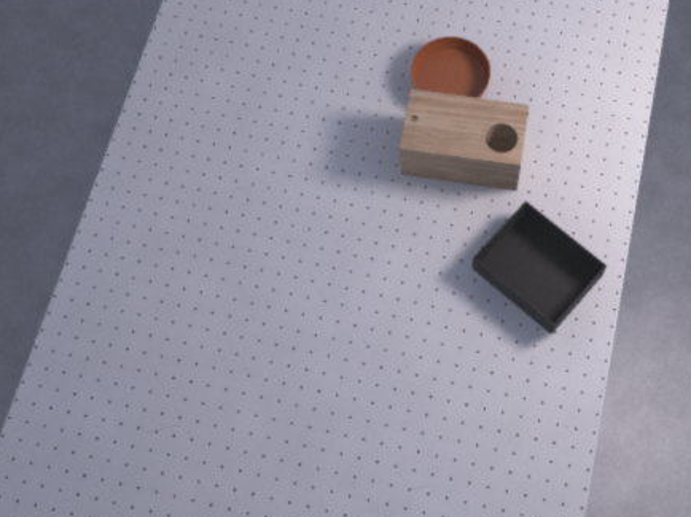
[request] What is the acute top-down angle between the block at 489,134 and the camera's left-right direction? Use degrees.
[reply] 11°
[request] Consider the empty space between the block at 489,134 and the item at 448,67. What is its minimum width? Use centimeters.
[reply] 0.7 centimeters
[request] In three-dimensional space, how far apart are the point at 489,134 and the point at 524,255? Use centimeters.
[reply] 13.5 centimeters
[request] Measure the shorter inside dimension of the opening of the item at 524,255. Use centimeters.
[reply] 8.2 centimeters
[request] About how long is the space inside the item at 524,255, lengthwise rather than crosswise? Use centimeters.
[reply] 10.6 centimeters
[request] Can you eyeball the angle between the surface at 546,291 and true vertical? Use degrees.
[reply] 90°
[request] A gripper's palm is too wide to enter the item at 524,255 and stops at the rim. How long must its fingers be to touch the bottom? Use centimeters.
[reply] 3.4 centimeters
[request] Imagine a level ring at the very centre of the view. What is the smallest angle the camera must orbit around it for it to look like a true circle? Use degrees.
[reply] 19°
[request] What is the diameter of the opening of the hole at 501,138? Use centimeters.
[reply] 3.4 centimeters
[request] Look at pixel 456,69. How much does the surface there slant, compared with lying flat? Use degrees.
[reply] 0°
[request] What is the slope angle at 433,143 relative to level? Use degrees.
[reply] 2°
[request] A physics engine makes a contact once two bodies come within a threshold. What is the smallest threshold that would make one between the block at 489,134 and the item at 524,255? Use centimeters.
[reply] 2.6 centimeters
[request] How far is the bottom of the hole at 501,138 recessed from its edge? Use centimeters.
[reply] 3.6 centimeters
